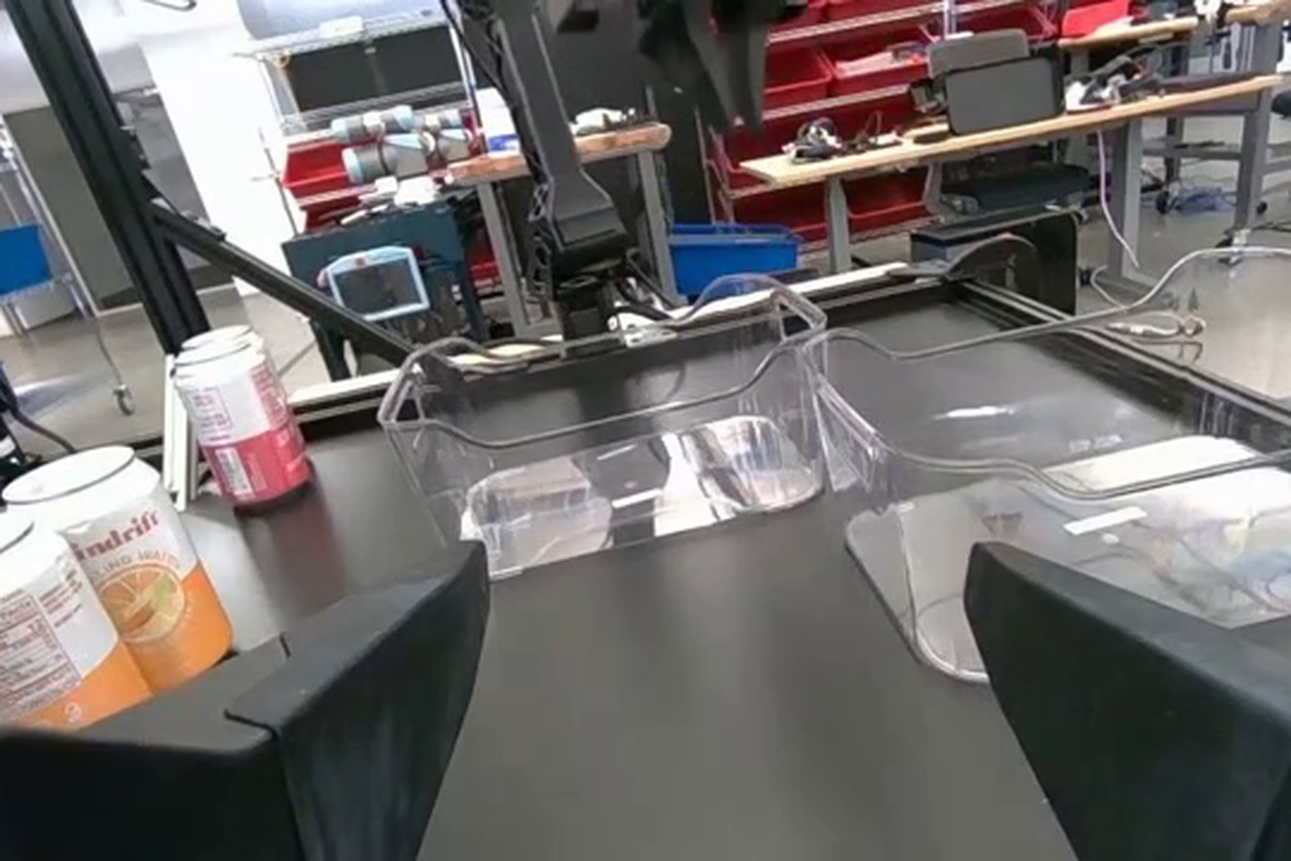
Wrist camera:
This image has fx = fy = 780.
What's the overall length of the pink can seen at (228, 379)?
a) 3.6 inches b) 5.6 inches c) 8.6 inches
b) 5.6 inches
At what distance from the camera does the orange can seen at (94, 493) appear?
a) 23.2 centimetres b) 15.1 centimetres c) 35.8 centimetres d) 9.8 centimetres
c) 35.8 centimetres
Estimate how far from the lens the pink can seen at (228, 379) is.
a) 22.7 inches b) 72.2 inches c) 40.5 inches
a) 22.7 inches
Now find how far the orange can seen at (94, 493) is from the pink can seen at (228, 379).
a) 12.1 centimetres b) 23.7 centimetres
b) 23.7 centimetres
